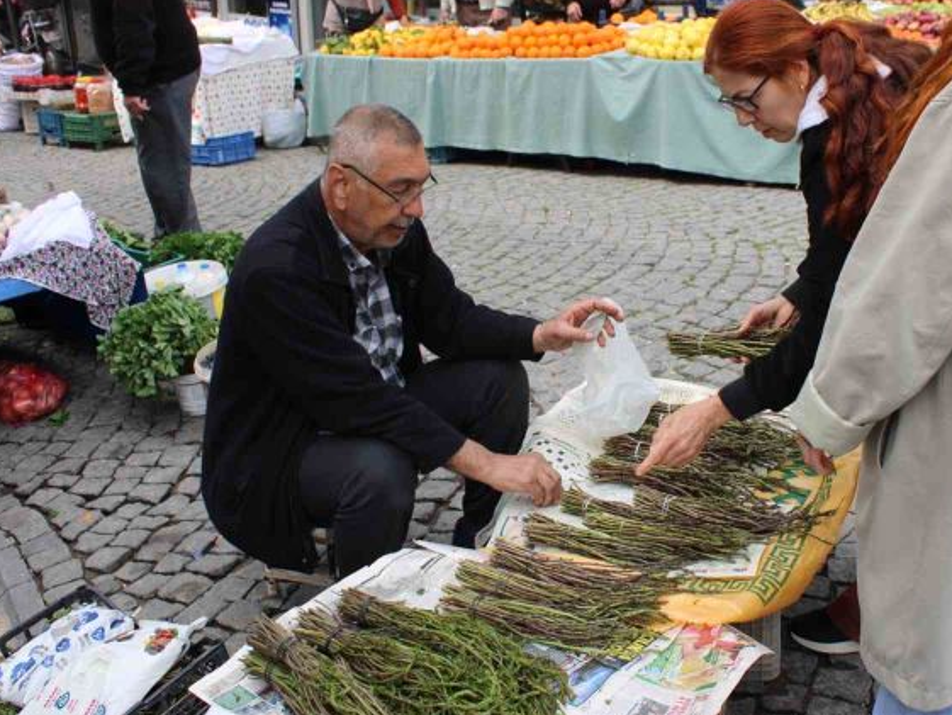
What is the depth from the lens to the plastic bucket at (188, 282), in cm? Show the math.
Opposite edges: (144, 273), (223, 303)
Actual size across the line of sight ≈ 38.6 cm
Size in the image = √((223 − 144)² + (303 − 273)²) = 85 px
Focal length ≈ 1040 px
Depth = focal length × actual size ÷ size in the image = 1040 × 38.6 ÷ 85 = 472.3 cm
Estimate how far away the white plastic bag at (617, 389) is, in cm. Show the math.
Opposite edges: (617, 321), (617, 436)
Actual size across the line of sight ≈ 32.4 cm
Size in the image = 436 − 321 = 115 px
Depth = focal length × actual size ÷ size in the image = 1040 × 32.4 ÷ 115 = 293.0 cm
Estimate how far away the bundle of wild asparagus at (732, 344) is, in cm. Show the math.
Opposite edges: (666, 342), (780, 341)
Actual size across the line of sight ≈ 36.0 cm
Size in the image = √((780 − 666)² + (342 − 341)²) = 114 px
Depth = focal length × actual size ÷ size in the image = 1040 × 36.0 ÷ 114 = 328.4 cm
